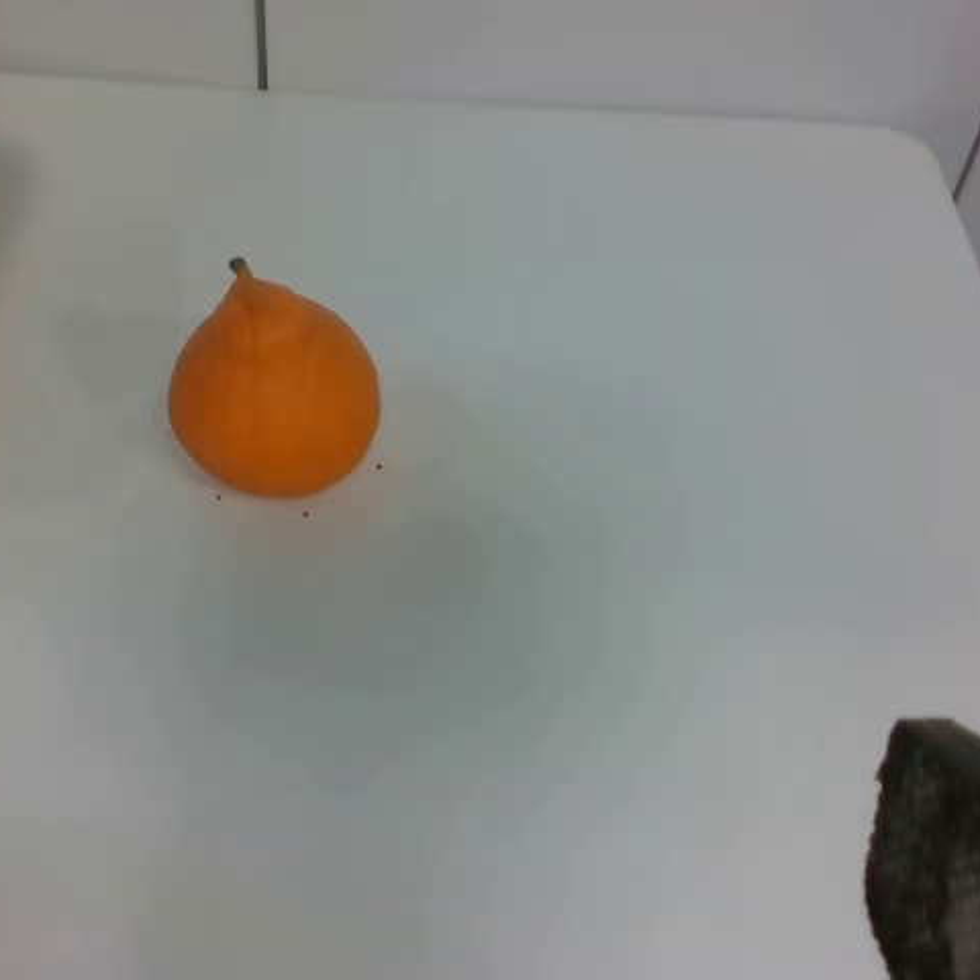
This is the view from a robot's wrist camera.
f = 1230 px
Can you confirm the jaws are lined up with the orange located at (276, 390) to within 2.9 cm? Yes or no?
No.
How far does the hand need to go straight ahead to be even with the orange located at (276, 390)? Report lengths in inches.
12.9 in.
